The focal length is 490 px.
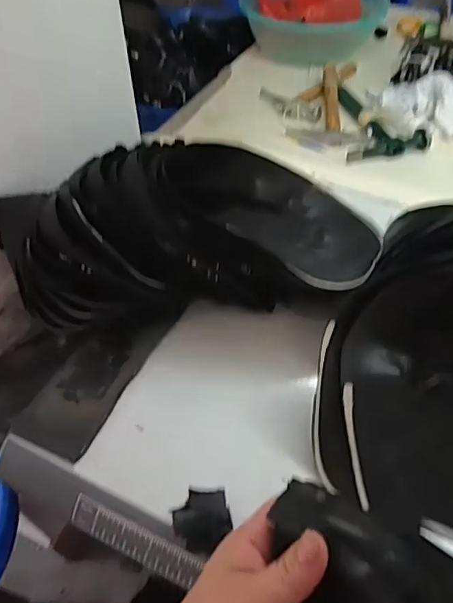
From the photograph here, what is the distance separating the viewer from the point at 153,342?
0.49 m

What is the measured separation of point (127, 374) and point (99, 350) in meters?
0.04

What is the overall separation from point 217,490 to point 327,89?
746mm

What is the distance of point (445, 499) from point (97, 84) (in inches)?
30.27

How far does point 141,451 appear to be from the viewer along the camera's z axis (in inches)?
16.46

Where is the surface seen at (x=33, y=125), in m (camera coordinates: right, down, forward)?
(-0.297, -0.272, 0.748)

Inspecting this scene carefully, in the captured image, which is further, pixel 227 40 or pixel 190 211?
pixel 227 40

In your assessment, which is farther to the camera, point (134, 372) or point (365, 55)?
point (365, 55)

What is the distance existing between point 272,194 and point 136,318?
20.9cm

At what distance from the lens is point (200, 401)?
45.4 centimetres

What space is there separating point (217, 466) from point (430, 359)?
0.20m

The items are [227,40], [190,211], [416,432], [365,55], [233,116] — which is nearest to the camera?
[416,432]

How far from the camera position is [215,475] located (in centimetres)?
40.8

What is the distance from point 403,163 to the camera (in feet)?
2.55

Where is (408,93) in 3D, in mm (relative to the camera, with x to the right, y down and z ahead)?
(313, -357, 835)

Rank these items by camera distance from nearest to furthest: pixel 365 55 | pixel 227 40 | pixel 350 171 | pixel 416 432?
pixel 416 432, pixel 350 171, pixel 365 55, pixel 227 40

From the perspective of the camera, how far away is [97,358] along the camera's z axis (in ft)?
1.55

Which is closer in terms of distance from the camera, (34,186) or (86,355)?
(86,355)

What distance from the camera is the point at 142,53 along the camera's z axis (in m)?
1.12

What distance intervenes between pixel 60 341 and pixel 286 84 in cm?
69.0

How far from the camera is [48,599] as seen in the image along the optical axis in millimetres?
1004

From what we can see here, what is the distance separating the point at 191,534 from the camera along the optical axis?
37.4 cm

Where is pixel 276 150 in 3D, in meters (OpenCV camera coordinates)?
(0.081, -0.247, 0.796)
